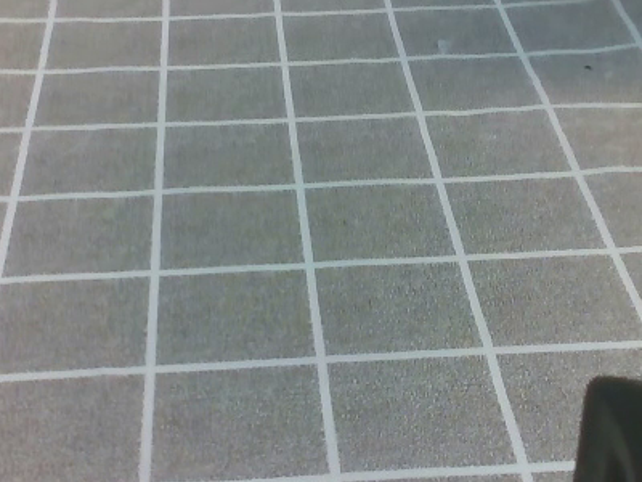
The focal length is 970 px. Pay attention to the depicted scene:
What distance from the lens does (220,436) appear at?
0.255 meters

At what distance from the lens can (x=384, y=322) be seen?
0.287 metres

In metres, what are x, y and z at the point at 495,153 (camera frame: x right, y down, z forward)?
(0.062, -0.031, 0.349)

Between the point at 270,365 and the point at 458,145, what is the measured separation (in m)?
0.122

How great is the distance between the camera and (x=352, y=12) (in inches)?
16.58

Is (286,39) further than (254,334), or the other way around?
(286,39)

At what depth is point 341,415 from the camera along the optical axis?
0.856 feet

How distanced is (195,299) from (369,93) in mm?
125

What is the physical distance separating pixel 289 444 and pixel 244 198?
102 mm

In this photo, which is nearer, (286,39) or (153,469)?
(153,469)

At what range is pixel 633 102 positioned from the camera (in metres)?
0.373

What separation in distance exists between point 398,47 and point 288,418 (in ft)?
0.636

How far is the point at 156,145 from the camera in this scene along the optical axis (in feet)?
1.142

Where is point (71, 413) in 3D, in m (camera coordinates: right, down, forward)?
(-0.067, 0.046, 0.259)

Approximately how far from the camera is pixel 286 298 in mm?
293

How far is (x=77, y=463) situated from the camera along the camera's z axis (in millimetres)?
248

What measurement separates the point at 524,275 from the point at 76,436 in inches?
5.57

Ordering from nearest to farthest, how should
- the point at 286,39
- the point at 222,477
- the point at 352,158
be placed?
the point at 222,477 → the point at 352,158 → the point at 286,39

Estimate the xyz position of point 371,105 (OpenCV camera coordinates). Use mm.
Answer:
(19, -51, 369)

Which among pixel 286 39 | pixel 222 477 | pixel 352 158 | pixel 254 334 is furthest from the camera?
pixel 286 39

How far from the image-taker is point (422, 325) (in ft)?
0.938

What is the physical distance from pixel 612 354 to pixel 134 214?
15.5 centimetres
